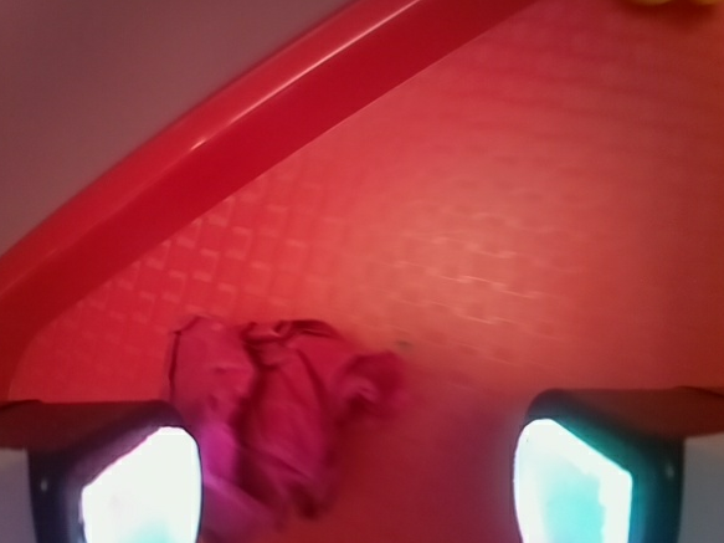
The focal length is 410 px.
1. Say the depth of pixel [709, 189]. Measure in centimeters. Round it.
10 cm
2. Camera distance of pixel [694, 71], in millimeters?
103 mm
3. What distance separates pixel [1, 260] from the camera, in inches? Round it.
4 in
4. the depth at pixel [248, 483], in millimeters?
91 mm
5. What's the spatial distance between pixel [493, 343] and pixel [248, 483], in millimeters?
68 mm
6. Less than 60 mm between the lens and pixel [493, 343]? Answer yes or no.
no
